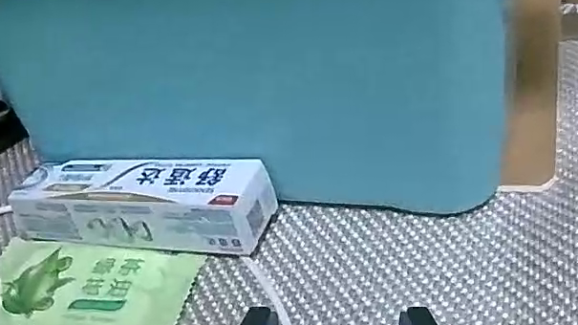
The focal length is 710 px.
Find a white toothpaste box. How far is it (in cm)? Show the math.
Position in the image: (158, 205)
Edge pixels: (142, 247), (143, 160)
Apparent span = sqrt((143 - 142)**2 + (247 - 160)**2) = 87 px
Physical span ~ 3.6 cm
Depth = focal length * physical span / apparent span = 710 * 3.6 / 87 = 29.4 cm
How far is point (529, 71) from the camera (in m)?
0.340
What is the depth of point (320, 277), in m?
0.261
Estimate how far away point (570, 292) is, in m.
0.231
